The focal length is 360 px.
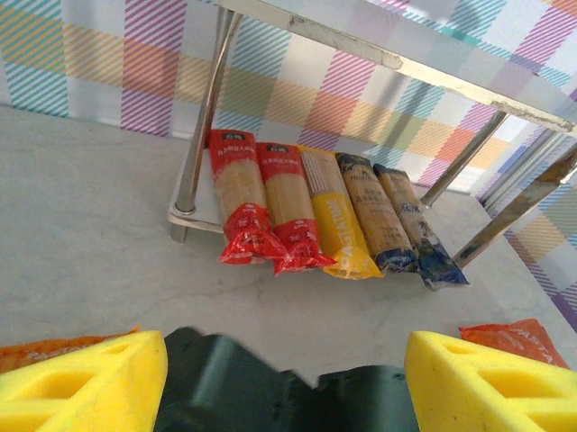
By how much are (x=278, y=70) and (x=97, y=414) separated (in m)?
0.66

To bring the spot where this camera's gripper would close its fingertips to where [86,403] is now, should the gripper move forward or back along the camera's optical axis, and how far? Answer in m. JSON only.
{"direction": "back", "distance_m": 0.034}

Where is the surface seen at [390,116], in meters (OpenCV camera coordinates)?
(0.230, -0.215, 0.753)

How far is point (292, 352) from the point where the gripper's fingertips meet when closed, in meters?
0.40

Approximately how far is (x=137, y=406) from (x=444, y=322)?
2.024 ft

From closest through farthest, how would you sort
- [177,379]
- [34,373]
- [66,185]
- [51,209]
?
[34,373] < [177,379] < [51,209] < [66,185]

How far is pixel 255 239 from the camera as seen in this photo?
430mm

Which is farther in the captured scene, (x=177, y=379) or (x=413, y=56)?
(x=413, y=56)

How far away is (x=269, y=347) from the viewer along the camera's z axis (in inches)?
18.08

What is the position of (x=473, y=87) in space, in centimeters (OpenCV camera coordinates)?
(19.0, -13.0, 35.1)

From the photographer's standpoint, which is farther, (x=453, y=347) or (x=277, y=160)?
(x=277, y=160)

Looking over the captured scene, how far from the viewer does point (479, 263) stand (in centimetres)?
75.2

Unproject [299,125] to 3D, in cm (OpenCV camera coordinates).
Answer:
(3.4, -19.1, 73.4)

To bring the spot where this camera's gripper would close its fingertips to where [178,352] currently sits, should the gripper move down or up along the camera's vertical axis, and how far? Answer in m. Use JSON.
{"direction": "down", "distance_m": 0.033}

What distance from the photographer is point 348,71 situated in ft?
2.18

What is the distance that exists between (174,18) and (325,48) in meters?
0.26

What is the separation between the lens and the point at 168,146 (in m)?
0.67

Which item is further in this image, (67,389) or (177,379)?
(177,379)

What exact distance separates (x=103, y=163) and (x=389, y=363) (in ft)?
1.80

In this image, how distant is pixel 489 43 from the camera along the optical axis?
2.177 feet

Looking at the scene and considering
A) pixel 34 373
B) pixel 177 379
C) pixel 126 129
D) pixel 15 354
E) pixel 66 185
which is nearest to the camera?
pixel 34 373

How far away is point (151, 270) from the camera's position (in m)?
0.48

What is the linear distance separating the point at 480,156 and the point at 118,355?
3.221 feet

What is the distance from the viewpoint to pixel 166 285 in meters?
0.47

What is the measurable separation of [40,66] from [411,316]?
73.4cm

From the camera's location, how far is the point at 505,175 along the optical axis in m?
0.94

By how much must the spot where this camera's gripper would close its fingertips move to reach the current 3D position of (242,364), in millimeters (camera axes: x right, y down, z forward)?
(-20, 35, 74)
